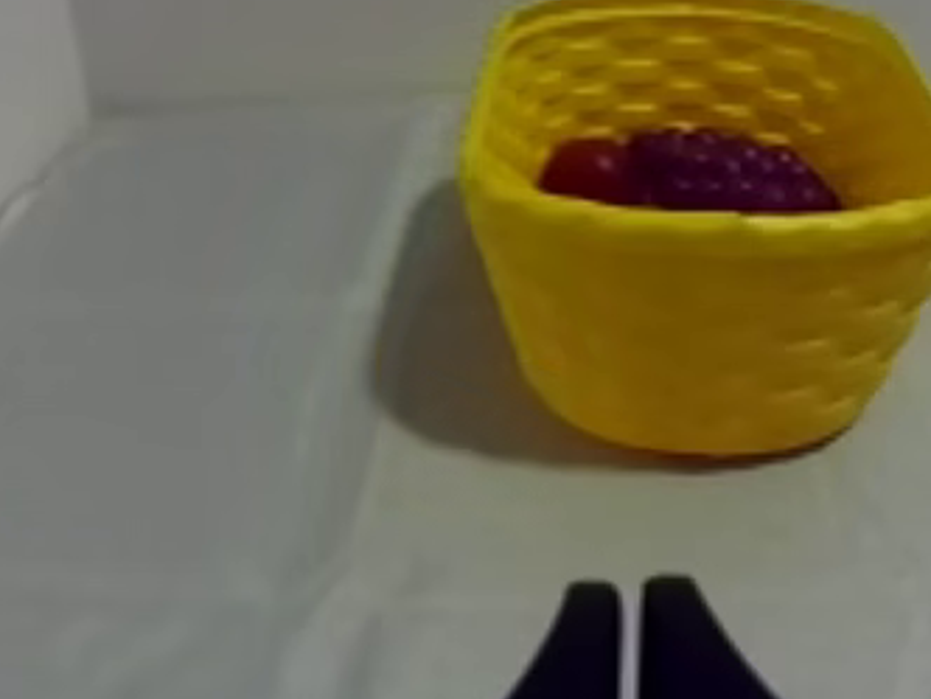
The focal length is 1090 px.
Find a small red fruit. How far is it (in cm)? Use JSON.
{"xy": [576, 167], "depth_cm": 53.6}
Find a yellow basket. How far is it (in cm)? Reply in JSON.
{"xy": [708, 324], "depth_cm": 37.8}
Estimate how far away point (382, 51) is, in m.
0.689
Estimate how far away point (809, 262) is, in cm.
36.4
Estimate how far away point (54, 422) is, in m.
0.456
